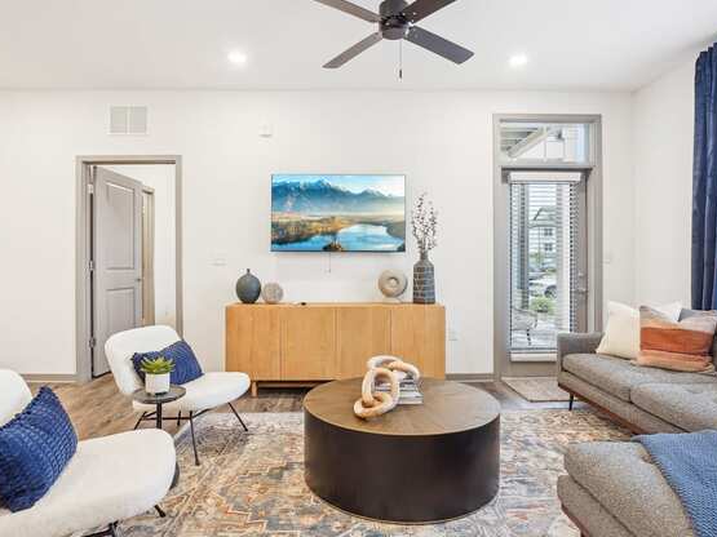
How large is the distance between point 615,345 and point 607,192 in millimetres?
1807

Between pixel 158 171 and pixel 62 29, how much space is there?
9.75 ft

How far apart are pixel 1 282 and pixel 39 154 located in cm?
128

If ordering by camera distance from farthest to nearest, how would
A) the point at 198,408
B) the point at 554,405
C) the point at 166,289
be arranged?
the point at 166,289, the point at 554,405, the point at 198,408

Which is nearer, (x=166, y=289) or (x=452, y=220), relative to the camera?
(x=452, y=220)

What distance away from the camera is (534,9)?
299cm

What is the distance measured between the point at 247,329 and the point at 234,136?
1886 millimetres

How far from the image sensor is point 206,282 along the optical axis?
4304 millimetres

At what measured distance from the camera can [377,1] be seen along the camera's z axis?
2830mm

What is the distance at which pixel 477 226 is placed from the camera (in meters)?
4.39

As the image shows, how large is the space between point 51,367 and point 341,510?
365 centimetres

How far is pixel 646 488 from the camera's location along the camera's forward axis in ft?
4.78

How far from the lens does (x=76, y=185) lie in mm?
4285

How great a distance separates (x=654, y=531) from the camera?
1.35m

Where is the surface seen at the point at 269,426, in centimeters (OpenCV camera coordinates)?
(-63, 111, 316)

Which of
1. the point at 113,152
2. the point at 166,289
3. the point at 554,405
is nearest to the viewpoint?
the point at 554,405

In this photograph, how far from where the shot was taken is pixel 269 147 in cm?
434

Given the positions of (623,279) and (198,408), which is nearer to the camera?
(198,408)

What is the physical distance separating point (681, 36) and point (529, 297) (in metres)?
2.43

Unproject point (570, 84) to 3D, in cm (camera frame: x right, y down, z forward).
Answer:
(199, -173, 427)

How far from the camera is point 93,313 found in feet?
14.5

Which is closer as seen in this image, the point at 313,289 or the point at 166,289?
the point at 313,289

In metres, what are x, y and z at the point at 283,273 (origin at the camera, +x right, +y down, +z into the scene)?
(-0.73, 0.04, 4.34)
